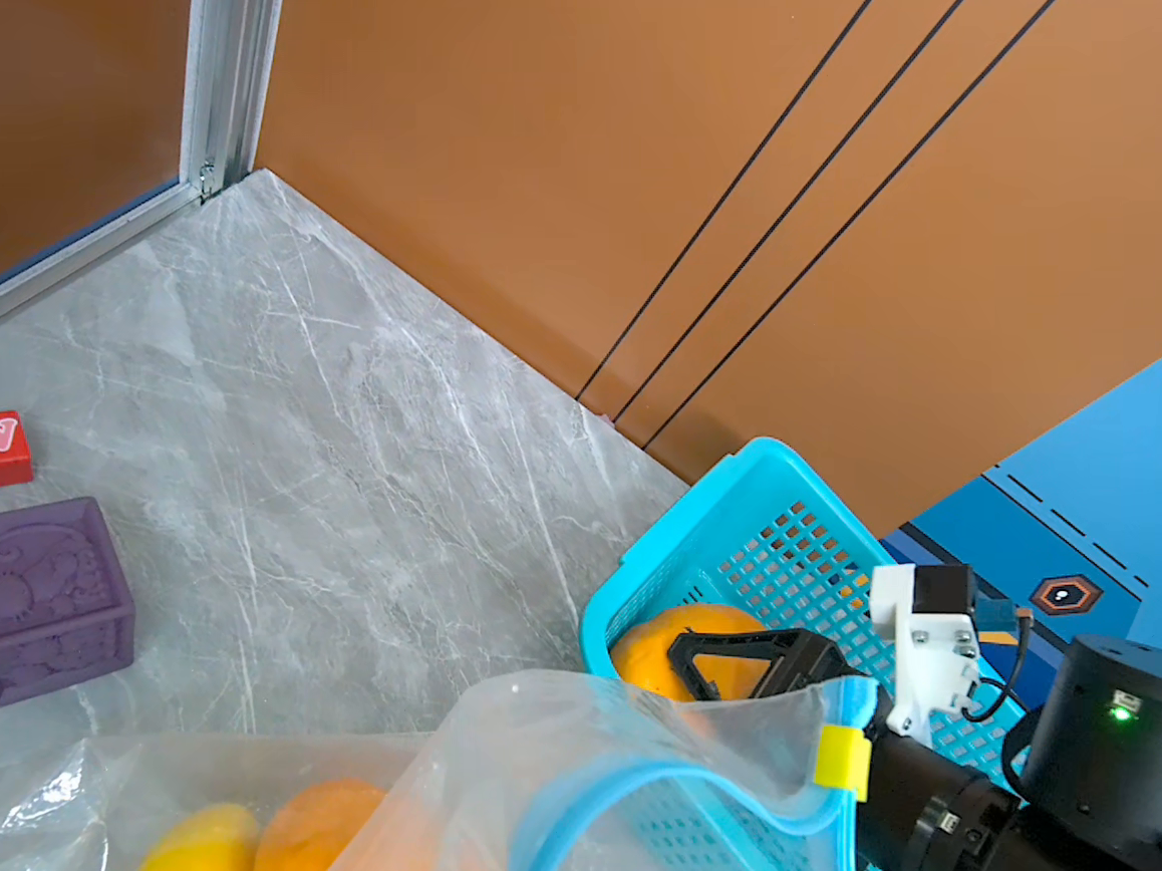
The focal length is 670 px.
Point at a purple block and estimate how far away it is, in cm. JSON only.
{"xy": [39, 593], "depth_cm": 26.3}
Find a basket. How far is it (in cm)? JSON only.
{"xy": [762, 543], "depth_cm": 48.5}
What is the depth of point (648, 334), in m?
0.53
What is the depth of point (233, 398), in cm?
40.9
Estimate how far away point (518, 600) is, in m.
0.43
